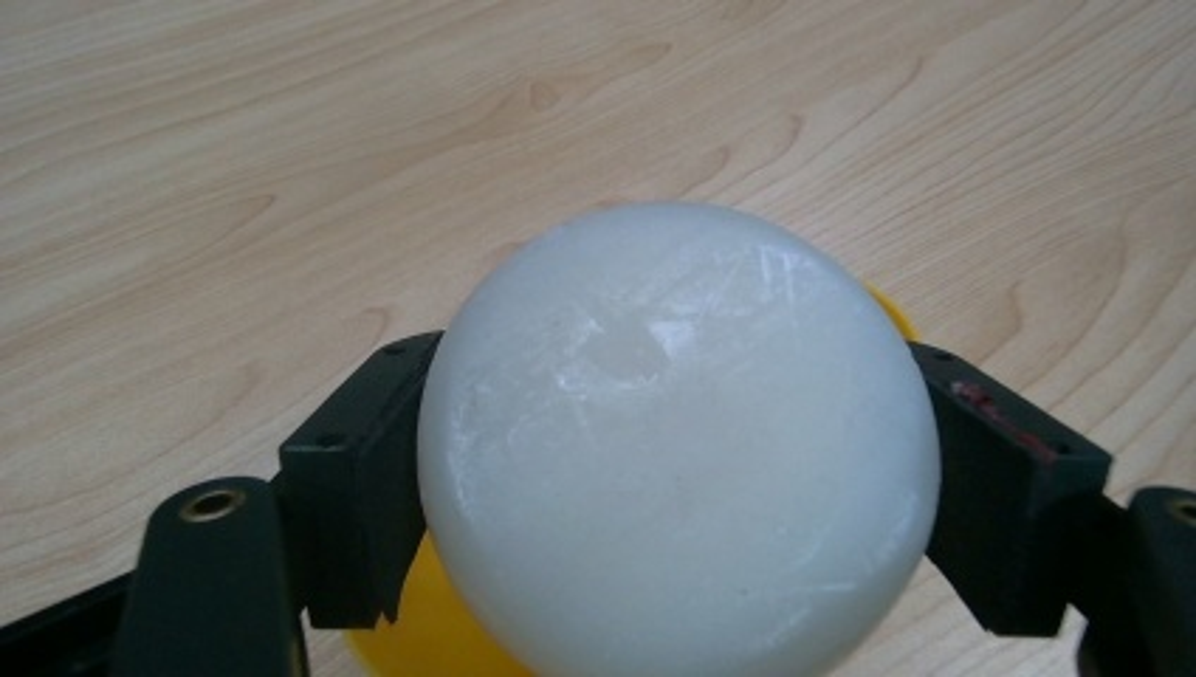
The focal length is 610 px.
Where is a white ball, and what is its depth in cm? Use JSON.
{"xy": [678, 444], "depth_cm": 7.0}
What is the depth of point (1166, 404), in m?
0.185
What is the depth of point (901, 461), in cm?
7.2
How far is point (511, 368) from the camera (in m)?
0.074
